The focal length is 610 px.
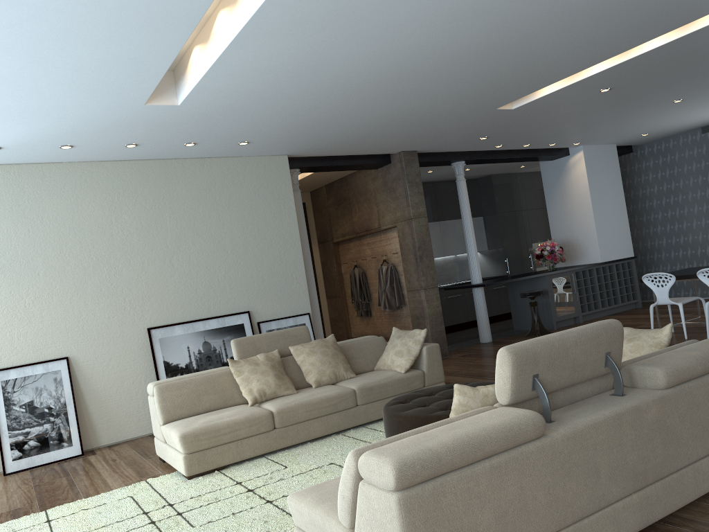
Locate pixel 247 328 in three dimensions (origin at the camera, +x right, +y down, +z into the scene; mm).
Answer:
(-1258, 737, 7221)

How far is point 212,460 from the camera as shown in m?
4.72

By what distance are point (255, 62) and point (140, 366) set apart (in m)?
3.71

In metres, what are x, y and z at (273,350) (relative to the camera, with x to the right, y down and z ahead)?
(-0.77, 0.79, 5.80)

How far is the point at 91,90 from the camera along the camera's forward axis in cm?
452

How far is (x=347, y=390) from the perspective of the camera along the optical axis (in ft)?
17.7

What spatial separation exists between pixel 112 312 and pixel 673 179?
9.84 metres

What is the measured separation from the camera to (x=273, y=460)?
4823 mm

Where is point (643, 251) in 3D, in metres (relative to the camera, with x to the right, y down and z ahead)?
(5.61, -0.28, 11.91)

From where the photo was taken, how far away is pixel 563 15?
4.48 metres

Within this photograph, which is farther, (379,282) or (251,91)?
(379,282)

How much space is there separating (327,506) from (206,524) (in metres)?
1.37

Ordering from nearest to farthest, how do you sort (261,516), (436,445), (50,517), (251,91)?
(436,445) → (261,516) → (50,517) → (251,91)

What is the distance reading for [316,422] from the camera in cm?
520

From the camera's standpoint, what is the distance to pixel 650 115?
887 centimetres

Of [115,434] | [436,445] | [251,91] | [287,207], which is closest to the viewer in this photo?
[436,445]

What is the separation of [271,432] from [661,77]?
5591mm

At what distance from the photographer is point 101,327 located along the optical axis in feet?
21.2

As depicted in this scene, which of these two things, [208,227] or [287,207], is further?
[287,207]

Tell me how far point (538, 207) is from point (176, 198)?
864 centimetres

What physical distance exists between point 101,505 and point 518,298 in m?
7.80

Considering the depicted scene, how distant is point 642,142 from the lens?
11.4 meters

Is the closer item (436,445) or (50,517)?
(436,445)
